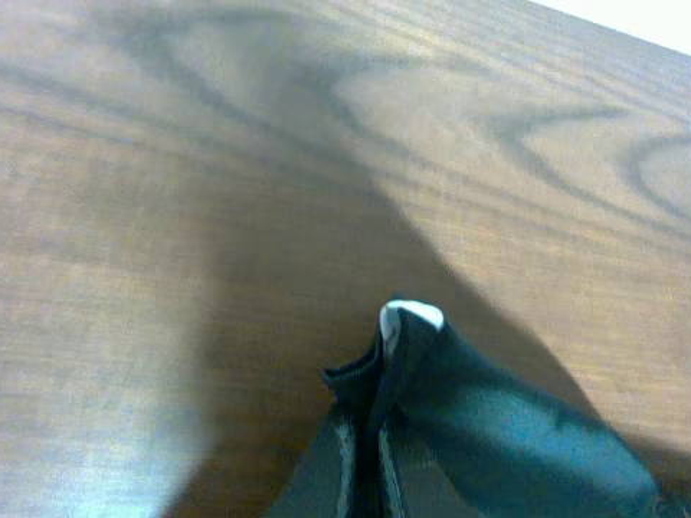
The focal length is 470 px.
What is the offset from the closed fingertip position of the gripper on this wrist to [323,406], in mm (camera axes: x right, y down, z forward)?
(-13, 33, 117)

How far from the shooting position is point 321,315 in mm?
221

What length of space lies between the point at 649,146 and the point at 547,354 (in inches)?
6.47

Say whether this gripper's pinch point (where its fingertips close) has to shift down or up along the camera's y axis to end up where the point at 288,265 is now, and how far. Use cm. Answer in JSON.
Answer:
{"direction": "up", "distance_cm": 3.1}

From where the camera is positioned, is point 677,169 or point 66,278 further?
point 677,169

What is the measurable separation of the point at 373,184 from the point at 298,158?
40 millimetres

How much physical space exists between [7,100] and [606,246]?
31.5 centimetres

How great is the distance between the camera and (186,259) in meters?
0.210

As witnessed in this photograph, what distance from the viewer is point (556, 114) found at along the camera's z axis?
283 millimetres

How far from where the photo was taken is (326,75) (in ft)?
0.809

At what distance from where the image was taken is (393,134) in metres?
0.250

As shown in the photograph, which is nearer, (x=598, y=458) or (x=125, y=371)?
(x=125, y=371)

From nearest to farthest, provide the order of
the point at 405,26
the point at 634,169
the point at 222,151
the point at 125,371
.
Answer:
the point at 125,371 < the point at 222,151 < the point at 405,26 < the point at 634,169

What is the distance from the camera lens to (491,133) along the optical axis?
0.267 meters

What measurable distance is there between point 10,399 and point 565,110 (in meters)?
0.320

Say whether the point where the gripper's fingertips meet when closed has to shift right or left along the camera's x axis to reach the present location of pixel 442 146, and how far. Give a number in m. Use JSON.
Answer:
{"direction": "right", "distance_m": 0.050}

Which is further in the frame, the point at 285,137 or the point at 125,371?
the point at 285,137

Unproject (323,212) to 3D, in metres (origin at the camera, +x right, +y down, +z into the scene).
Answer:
(-0.011, -0.023, 0.231)

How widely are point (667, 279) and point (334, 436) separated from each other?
288 millimetres

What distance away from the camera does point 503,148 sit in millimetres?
267

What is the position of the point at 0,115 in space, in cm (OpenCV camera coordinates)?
(-14.6, -6.1, 20.3)

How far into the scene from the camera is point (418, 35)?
0.267 m

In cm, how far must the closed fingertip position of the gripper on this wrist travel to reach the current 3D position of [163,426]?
13.1

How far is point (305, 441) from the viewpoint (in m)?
0.208

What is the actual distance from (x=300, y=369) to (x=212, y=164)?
0.339ft

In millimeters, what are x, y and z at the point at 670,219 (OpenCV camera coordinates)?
(210, -26, 291)

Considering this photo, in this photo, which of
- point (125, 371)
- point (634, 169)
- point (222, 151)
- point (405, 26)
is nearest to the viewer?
point (125, 371)
